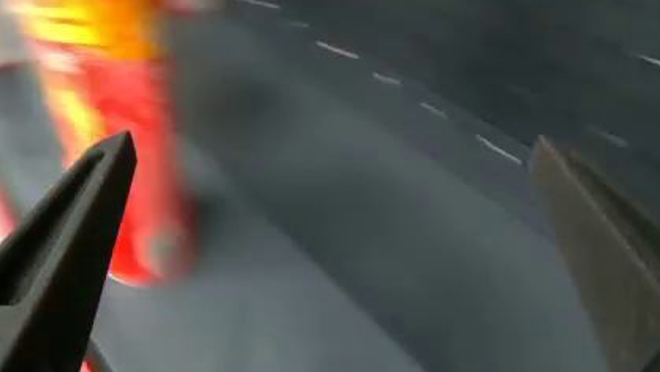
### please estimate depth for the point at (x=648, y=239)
Around 0.092 meters.

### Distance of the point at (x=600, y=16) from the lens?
I'd estimate 0.309 meters.

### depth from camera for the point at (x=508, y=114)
I'd estimate 0.384 meters.

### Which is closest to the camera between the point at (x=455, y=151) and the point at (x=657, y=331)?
The nearer one is the point at (x=657, y=331).

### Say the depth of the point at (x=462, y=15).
The point at (x=462, y=15) sits about 0.369 meters away.

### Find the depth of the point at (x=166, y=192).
Depth: 0.309 meters.

